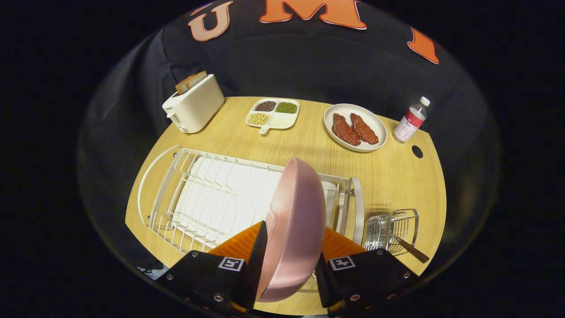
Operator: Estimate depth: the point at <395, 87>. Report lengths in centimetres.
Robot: 31.5
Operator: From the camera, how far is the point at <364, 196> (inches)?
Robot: 10.9
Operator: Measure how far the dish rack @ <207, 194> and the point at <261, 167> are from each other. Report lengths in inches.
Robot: 5.9
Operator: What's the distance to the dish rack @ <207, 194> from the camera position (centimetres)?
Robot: 29.4
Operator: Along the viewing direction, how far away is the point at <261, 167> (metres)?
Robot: 0.314
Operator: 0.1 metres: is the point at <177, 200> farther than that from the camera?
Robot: Yep
